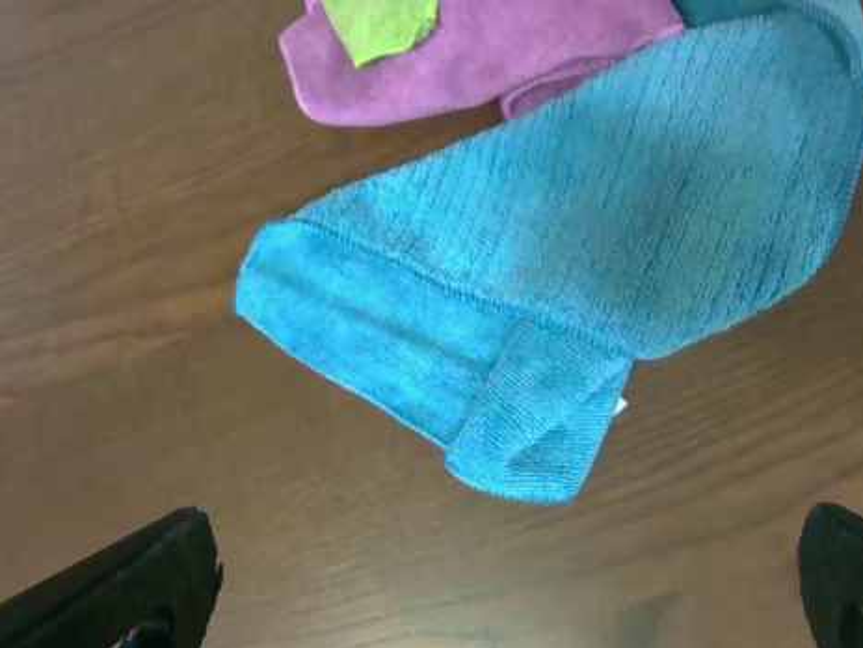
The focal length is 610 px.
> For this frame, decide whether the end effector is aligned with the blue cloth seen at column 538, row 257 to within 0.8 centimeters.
no
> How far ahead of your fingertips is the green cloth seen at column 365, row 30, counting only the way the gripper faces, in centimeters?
23.3 centimeters
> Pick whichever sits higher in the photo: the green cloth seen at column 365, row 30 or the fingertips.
the green cloth seen at column 365, row 30
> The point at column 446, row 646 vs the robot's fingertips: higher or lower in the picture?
lower
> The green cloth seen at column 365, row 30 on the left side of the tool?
yes
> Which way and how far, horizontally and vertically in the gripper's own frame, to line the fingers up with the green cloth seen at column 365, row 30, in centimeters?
6.2 centimeters left; 8.2 centimeters up
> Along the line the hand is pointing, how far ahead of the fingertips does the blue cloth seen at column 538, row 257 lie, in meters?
0.181 meters
